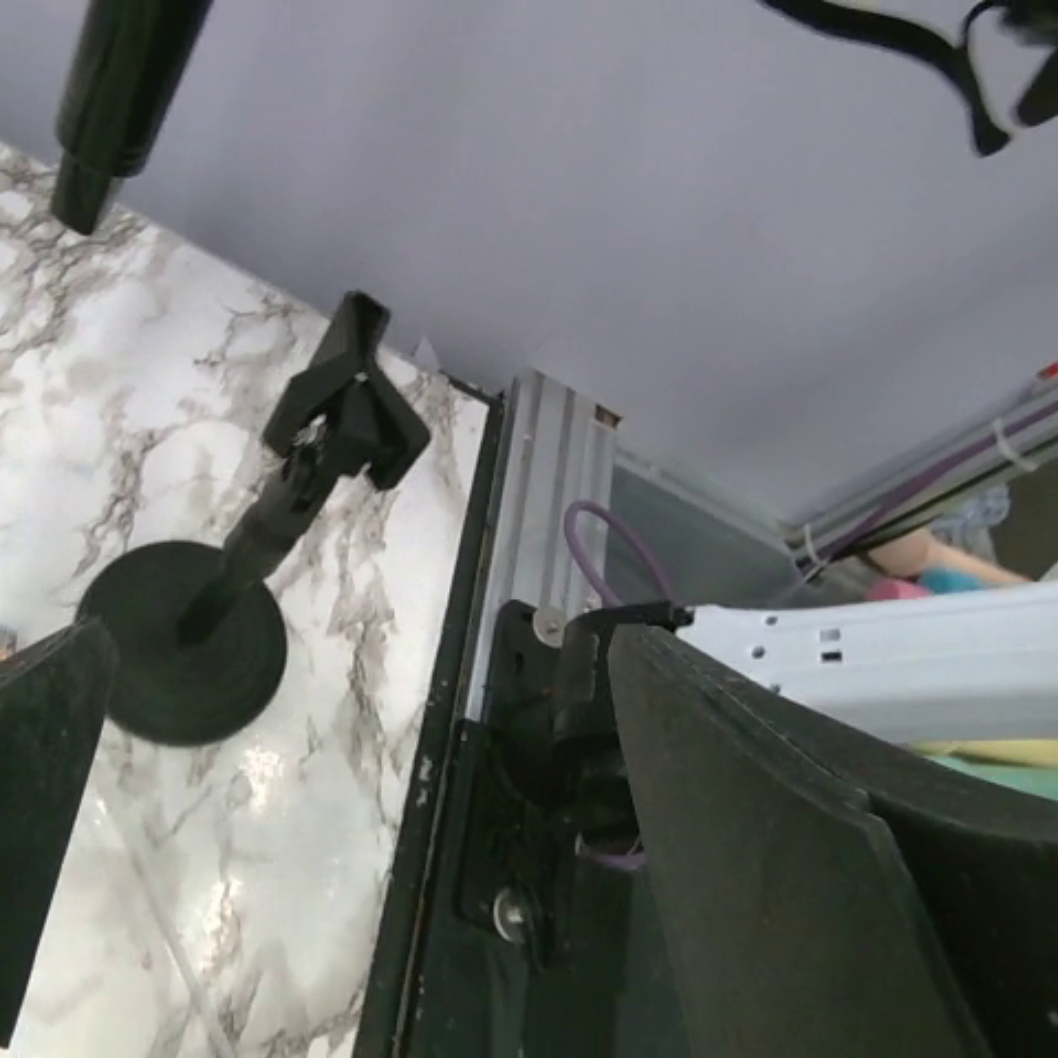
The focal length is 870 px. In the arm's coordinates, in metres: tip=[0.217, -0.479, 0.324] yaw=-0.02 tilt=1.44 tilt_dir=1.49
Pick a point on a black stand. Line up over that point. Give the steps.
Black stand: at (192, 618)
Where the gripper would land: (78, 902)
Gap right in the picture ≈ 0.023 m
Gap up in the picture ≈ 0.126 m
Picture right, in the arm's axes = (cos(yaw), sin(yaw)) = (cos(-0.02), sin(-0.02)) = (1.000, -0.020)
Picture up, in the arm's axes = (-sin(yaw), cos(yaw)) = (0.020, 1.000)
Move = gap right × picture right + gap up × picture up = 0.023 × (1.000, -0.020) + 0.126 × (0.020, 1.000) = (0.026, 0.126) m
Goal = tip + move = (0.217, -0.479) + (0.026, 0.126) = (0.243, -0.353) m
Length of the move = √(0.026² + 0.126²) = 0.129 m
Already lined up (within 0.02 m)? 0.129 ≥ 0.02, so no
